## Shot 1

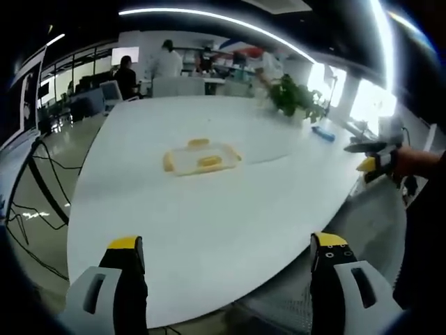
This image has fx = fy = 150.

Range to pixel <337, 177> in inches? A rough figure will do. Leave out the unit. 17
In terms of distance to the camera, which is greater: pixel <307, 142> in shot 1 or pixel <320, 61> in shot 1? pixel <320, 61> in shot 1
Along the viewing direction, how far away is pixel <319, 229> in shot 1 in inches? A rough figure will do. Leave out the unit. 10
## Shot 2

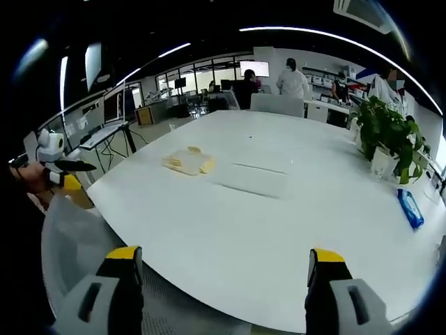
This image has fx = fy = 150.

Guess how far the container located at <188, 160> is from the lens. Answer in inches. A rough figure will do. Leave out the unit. 19
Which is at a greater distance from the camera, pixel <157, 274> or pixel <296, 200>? pixel <296, 200>
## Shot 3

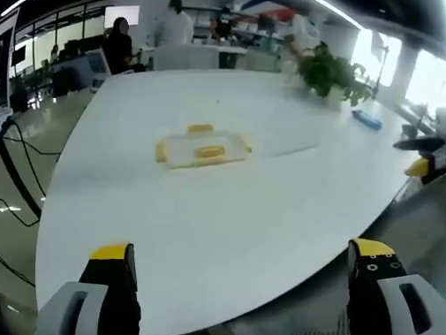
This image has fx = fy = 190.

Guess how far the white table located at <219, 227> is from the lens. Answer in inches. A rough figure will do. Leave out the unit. 11
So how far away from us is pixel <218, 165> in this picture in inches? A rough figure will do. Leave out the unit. 15
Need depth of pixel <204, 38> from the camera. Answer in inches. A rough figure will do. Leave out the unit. 158
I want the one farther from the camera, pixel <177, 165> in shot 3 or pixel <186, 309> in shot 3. pixel <177, 165> in shot 3
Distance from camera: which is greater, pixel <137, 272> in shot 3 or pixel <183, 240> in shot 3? pixel <183, 240> in shot 3
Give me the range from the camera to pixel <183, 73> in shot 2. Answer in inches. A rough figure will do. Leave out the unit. 193
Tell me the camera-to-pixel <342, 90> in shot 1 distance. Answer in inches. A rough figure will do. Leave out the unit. 134
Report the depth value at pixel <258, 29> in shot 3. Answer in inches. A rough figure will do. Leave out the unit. 142
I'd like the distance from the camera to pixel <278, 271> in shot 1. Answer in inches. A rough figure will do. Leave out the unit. 7
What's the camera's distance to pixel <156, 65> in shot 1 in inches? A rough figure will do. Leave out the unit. 66
